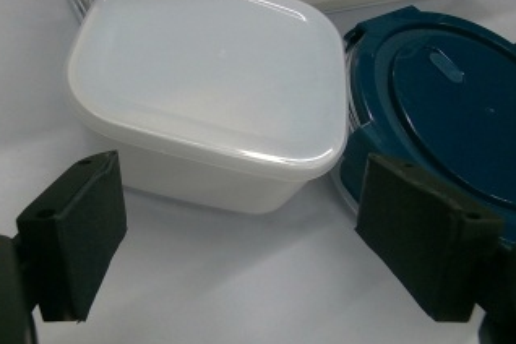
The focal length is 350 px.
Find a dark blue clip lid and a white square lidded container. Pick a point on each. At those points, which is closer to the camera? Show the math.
Dark blue clip lid: pixel (471, 111), depth: about 17.6 cm
White square lidded container: pixel (211, 94), depth: about 14.9 cm
Comparison: 14.9 < 17.6
Closer to the camera: white square lidded container
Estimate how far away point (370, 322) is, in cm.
18.5
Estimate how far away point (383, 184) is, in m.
0.10
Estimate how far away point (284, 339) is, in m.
0.17
